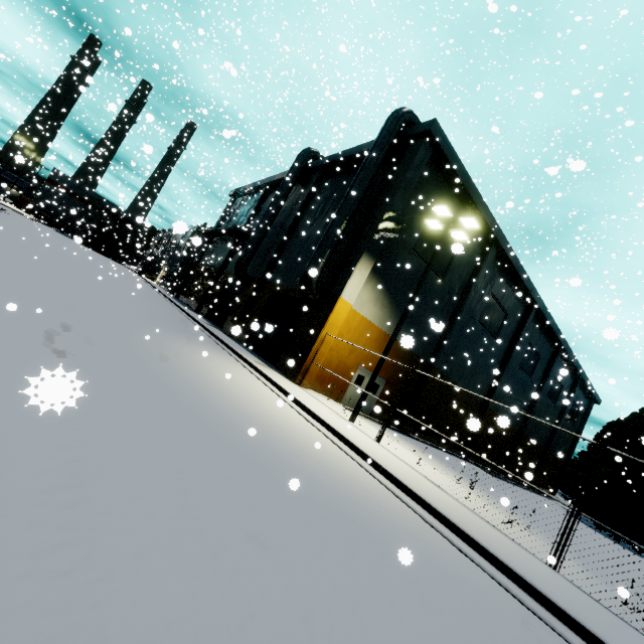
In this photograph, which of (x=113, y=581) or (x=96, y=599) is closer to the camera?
(x=96, y=599)

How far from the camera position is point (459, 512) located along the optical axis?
771 centimetres

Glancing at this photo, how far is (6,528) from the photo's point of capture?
2.10 metres

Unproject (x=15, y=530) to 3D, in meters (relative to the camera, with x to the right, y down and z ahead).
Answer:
(-2.01, 1.37, 2.11)

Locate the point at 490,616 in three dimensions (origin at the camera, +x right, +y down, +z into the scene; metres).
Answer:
(2.22, 3.88, 4.25)

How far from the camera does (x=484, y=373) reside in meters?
27.8

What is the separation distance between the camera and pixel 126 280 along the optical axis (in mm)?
29344

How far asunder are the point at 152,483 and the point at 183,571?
1.10 m

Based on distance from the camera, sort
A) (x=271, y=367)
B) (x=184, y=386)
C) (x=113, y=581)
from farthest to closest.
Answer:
(x=271, y=367) → (x=184, y=386) → (x=113, y=581)

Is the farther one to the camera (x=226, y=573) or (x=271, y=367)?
(x=271, y=367)

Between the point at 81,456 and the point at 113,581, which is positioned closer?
the point at 113,581

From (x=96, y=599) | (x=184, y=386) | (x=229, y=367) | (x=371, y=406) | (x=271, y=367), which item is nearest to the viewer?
(x=96, y=599)

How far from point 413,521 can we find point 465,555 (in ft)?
3.37

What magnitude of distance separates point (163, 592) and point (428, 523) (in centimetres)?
591

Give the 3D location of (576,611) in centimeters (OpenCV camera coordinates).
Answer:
(407, 464, 516)

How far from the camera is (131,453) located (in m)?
3.62

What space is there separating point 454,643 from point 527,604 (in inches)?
113

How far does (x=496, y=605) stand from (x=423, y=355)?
18289 millimetres

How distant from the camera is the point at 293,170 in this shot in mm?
25812

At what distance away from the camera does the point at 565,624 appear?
5.02 metres

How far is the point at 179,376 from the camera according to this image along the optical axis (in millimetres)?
7676

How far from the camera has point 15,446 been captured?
284 centimetres

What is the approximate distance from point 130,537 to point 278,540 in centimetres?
155
